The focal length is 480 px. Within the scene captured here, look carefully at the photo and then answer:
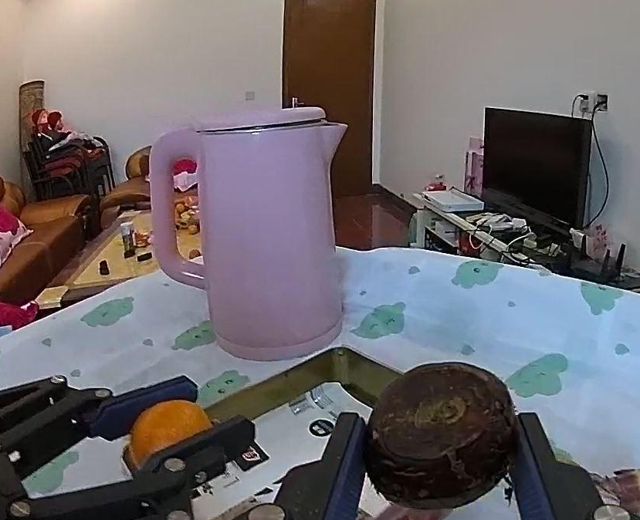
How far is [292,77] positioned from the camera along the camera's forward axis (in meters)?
4.228

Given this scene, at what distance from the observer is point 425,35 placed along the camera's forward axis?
3.205 meters

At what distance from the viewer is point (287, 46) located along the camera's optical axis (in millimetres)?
4134

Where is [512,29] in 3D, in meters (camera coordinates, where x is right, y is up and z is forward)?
(0.925, 1.236, 2.125)

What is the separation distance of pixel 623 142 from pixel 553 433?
1.605m

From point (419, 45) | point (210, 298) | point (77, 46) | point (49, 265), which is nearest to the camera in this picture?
point (210, 298)

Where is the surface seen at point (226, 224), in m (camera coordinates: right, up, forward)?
(-0.087, 0.033, 0.431)

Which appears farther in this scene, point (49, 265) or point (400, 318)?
point (49, 265)

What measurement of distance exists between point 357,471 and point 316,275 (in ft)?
1.159

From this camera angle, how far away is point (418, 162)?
138.26 inches

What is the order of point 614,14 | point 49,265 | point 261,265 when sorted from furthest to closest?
1. point 49,265
2. point 614,14
3. point 261,265

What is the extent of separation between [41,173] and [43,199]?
215 millimetres

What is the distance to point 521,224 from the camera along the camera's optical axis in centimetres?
188.6

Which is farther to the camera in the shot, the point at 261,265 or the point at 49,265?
the point at 49,265

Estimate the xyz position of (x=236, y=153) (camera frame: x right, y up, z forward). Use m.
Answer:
(-0.075, 0.093, 0.404)

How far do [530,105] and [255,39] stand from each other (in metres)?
2.907

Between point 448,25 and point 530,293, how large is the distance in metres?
2.946

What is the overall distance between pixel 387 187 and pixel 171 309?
3.904 m

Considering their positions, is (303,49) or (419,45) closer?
(419,45)

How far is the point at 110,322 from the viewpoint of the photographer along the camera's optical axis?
50.4 centimetres

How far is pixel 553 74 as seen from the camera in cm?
184.5

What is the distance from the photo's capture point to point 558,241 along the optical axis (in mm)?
1655

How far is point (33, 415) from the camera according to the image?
0.166 m
